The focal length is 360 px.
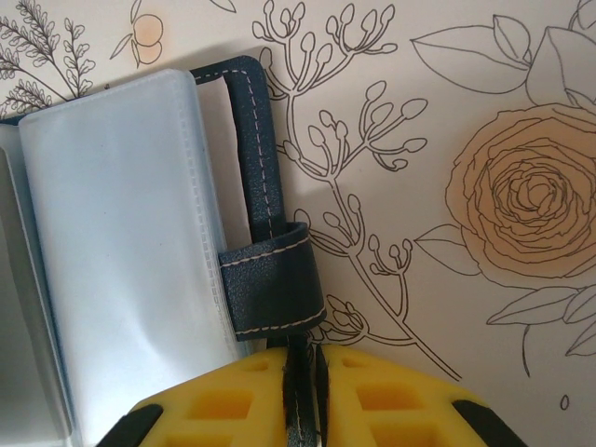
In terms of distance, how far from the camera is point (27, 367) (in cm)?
10.0

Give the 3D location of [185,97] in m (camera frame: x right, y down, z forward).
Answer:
(-0.027, -0.030, 0.085)

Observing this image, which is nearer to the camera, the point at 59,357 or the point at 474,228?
the point at 474,228

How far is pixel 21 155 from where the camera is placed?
0.10m

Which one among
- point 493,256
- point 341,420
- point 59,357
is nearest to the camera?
point 341,420

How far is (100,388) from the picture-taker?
3.94 inches

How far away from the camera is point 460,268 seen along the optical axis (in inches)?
3.32

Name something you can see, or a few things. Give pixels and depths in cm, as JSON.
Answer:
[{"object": "card holder", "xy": [270, 289], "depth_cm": 8.5}]

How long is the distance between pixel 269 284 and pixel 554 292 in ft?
0.21

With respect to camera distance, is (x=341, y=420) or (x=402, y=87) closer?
(x=341, y=420)

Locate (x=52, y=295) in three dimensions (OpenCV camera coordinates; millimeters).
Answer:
(-70, 21, 102)

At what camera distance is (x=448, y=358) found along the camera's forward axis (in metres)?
0.09

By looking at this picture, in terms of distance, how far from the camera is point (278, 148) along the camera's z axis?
0.305ft

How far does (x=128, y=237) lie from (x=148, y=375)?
37 mm

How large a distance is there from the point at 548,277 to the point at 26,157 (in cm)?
13.4

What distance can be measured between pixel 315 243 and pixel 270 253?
0.01 metres

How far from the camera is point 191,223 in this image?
0.09 m

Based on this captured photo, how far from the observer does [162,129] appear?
0.09m
